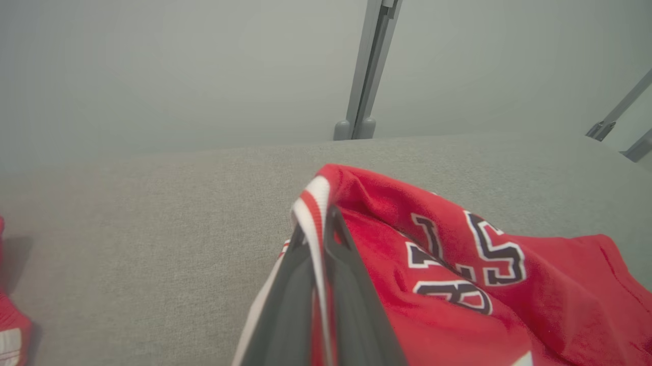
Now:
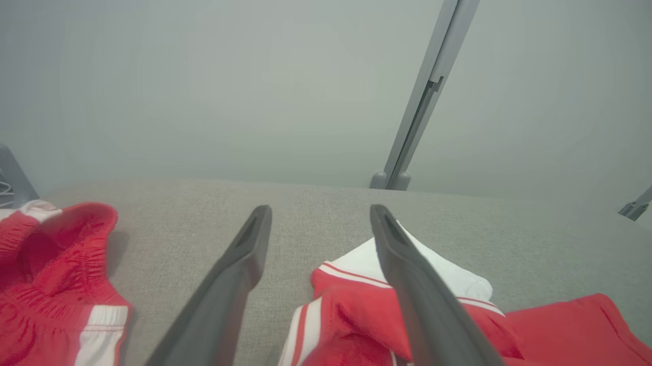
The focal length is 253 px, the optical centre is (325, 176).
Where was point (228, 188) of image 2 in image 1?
[152, 165]
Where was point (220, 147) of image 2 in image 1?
[156, 115]
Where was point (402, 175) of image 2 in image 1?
[366, 120]
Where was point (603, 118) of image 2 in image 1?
[573, 34]
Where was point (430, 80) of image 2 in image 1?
[383, 5]
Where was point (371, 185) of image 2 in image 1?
[334, 135]
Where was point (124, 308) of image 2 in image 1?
[16, 331]
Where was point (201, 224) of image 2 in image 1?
[117, 214]
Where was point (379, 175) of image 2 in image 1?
[341, 124]
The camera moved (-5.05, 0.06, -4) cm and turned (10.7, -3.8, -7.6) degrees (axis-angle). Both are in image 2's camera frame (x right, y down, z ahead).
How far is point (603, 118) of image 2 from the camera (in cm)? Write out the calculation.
In image 1: (573, 34)
Lens distortion: too large to triangulate
Estimated depth ≈ 64.6 cm
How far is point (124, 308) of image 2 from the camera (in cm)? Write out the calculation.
In image 1: (16, 331)
Lens distortion: too large to triangulate
Estimated depth ≈ 17.5 cm
